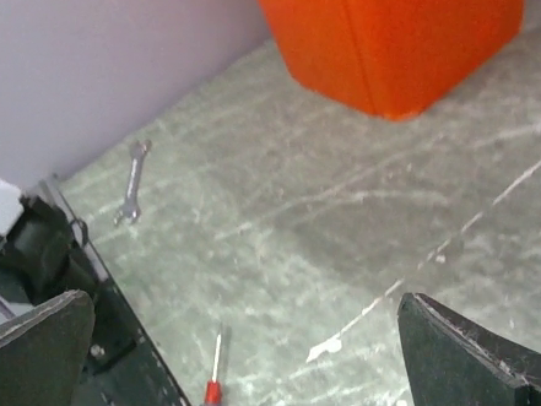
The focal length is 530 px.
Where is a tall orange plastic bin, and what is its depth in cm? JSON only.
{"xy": [391, 15], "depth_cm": 52.6}
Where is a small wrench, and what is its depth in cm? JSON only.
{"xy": [128, 214], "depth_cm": 68.7}
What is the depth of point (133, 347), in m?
0.54
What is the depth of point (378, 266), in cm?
50.0
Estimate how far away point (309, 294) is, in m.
0.51
